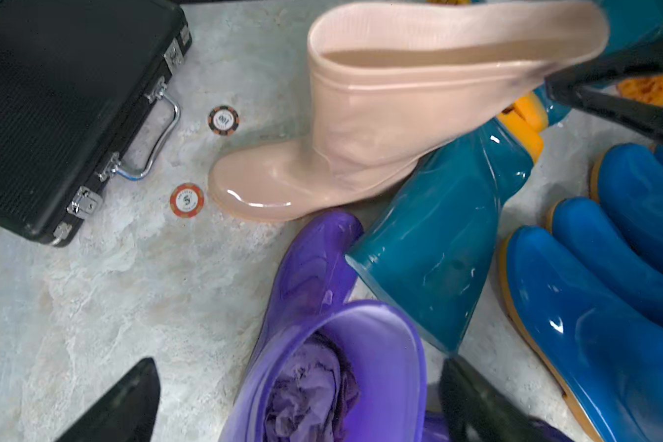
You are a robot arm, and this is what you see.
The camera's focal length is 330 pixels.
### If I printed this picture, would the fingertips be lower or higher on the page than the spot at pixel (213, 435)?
Higher

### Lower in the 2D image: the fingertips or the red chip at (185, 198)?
The fingertips

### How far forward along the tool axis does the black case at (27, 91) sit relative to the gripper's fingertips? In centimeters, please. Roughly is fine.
31

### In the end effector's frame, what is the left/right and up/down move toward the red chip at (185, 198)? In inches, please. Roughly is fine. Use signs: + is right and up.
-6, -5

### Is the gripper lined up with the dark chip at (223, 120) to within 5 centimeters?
No

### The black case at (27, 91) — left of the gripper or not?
Yes

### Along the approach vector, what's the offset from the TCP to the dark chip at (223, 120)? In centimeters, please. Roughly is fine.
36

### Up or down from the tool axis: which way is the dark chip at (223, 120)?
down

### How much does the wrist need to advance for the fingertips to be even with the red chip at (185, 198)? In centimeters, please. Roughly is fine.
29

